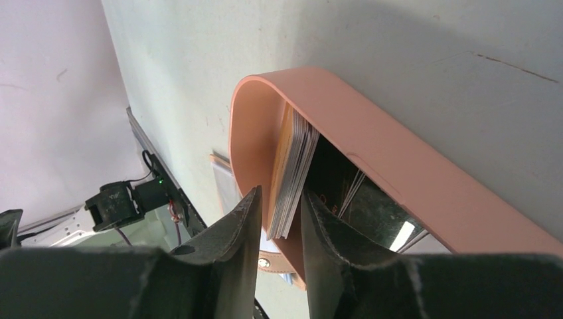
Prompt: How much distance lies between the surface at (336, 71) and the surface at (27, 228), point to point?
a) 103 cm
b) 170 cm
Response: a

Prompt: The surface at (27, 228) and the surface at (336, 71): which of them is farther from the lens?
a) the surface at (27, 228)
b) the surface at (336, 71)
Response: a

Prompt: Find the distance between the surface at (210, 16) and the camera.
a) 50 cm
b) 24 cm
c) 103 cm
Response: b

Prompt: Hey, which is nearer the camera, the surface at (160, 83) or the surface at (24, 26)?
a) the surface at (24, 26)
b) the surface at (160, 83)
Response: b

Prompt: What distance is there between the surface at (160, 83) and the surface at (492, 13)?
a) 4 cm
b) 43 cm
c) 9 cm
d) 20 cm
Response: b

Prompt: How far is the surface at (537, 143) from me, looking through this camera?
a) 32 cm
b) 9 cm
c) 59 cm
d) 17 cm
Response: b

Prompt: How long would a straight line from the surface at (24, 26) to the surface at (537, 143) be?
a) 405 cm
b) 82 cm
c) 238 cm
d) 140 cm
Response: b

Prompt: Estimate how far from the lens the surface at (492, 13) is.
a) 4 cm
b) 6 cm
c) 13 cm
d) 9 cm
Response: d

